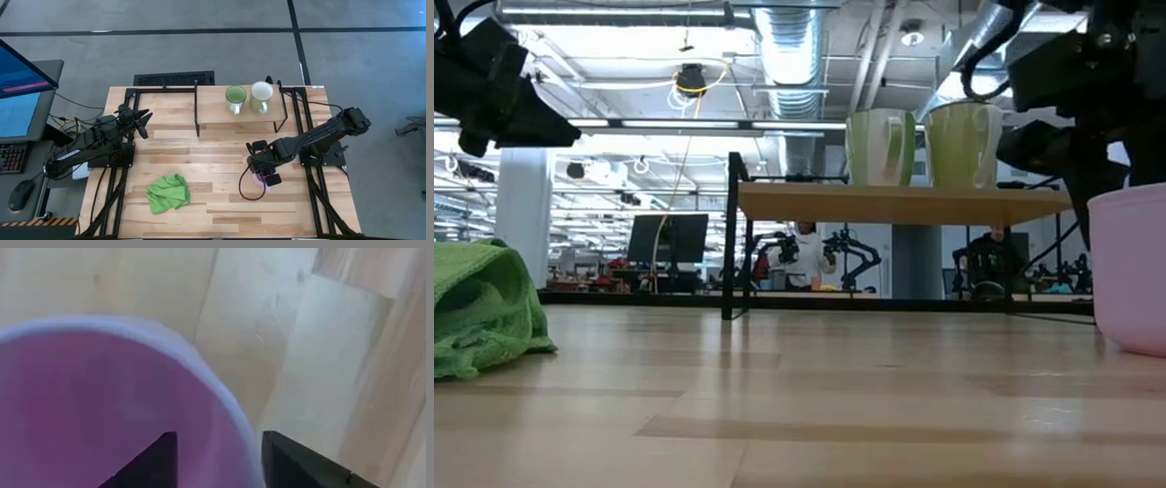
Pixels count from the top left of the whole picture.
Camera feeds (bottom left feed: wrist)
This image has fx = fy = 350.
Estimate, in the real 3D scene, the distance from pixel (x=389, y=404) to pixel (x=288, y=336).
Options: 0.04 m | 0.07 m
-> 0.07 m
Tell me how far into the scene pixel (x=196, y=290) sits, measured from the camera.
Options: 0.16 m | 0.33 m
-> 0.16 m
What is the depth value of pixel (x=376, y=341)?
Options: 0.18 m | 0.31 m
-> 0.18 m
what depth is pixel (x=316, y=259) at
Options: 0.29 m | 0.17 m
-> 0.17 m
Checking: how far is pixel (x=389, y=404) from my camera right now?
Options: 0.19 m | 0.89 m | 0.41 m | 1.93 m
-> 0.19 m
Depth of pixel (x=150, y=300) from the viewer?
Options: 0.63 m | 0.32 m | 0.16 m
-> 0.16 m
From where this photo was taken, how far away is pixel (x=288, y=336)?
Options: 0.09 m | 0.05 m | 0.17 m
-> 0.17 m
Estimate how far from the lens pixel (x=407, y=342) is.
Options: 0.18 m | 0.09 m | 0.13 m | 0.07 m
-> 0.18 m
